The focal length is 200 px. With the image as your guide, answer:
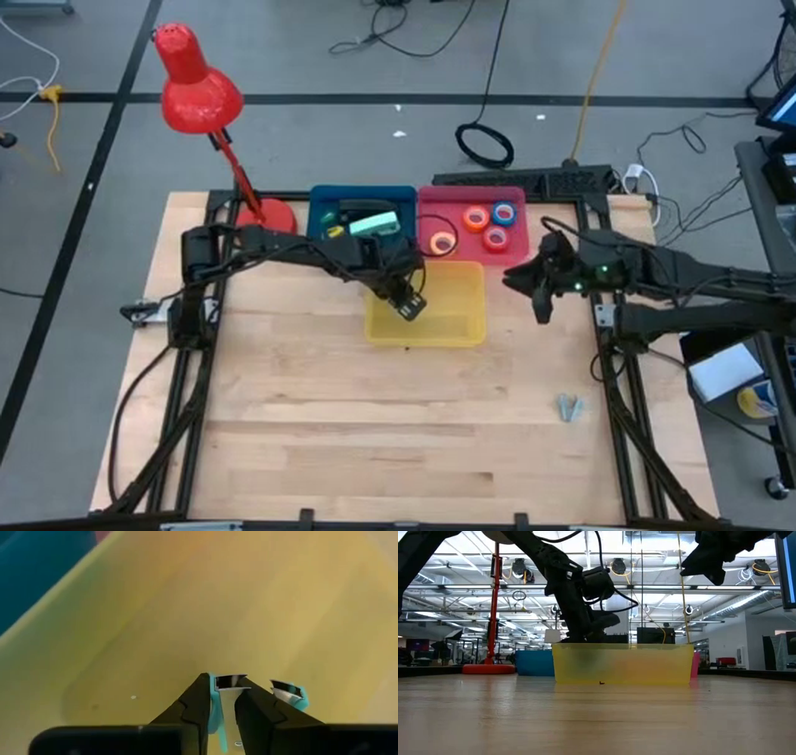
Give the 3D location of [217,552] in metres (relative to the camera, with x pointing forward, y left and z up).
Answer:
(0.126, -0.010, 0.058)

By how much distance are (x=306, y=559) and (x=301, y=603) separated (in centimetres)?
3.2

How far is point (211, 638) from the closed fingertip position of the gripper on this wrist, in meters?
0.03

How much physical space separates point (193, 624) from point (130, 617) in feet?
0.12

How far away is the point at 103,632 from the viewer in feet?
0.37

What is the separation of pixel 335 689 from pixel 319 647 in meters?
0.03

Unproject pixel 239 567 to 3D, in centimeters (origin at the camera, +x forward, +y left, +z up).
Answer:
(13.0, -2.5, 5.0)

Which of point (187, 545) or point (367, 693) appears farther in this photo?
point (367, 693)

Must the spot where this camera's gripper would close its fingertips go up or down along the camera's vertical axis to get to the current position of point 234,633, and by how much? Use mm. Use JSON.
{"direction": "up", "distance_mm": 27}

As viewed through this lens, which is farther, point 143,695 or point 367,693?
point 367,693

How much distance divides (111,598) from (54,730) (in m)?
0.09

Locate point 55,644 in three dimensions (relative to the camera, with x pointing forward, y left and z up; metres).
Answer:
(0.107, 0.078, 0.000)

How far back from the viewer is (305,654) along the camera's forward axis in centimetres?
13.9

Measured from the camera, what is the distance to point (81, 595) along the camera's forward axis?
11.1cm

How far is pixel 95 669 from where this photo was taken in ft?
0.36

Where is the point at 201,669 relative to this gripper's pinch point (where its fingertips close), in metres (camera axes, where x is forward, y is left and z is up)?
(0.014, 0.009, 0.004)

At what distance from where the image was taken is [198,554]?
0.12 metres

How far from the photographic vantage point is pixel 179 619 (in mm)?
121

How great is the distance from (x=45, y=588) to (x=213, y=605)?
0.09m

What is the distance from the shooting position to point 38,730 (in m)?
0.11

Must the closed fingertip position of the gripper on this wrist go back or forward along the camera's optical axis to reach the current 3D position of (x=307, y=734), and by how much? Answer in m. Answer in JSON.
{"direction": "back", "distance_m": 0.069}

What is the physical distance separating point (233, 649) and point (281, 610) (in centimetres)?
4.3

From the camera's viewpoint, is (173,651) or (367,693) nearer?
(173,651)

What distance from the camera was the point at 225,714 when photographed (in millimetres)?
95

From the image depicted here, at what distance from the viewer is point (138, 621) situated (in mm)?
115
